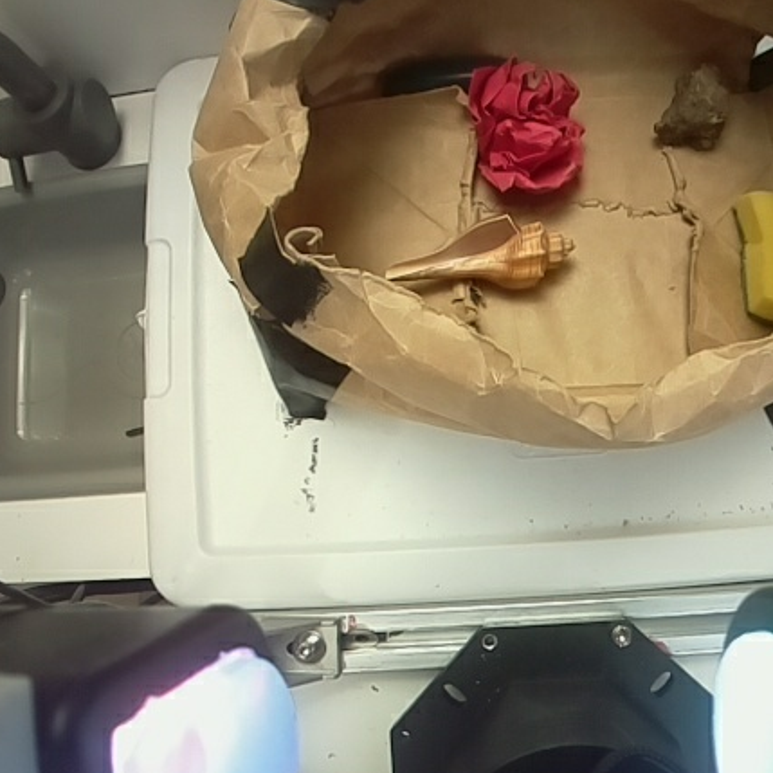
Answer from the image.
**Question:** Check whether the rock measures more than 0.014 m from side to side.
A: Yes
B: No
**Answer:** A

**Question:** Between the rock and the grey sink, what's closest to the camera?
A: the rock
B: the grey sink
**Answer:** A

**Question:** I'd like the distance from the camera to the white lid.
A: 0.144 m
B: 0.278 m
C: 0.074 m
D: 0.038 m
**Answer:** B

